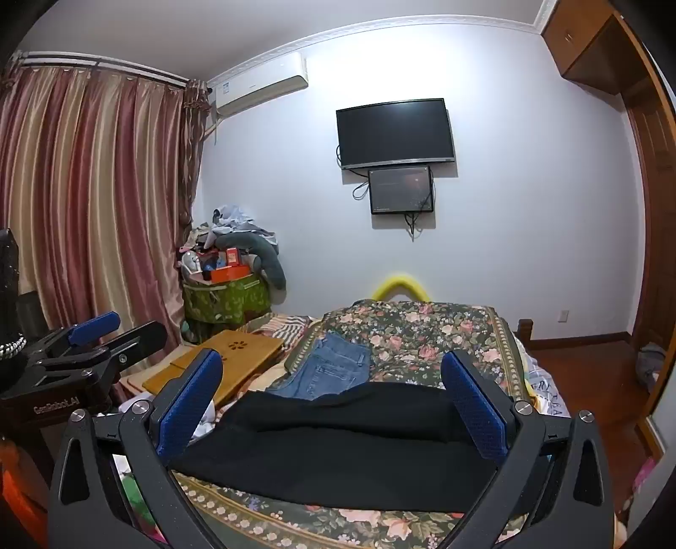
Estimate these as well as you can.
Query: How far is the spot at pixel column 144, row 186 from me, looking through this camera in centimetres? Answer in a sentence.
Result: Measured from the camera, the spot at pixel column 144, row 186 is 150 cm away.
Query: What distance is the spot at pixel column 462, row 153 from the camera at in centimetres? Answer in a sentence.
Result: The spot at pixel column 462, row 153 lies at roughly 137 cm from the camera.
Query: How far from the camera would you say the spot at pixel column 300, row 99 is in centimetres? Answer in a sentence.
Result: The camera depth at the spot at pixel column 300, row 99 is 163 cm.
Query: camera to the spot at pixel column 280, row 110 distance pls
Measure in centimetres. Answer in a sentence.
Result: Measured from the camera, the spot at pixel column 280, row 110 is 171 cm away.
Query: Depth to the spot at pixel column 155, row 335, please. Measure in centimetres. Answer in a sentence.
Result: The camera is separated from the spot at pixel column 155, row 335 by 13 cm.
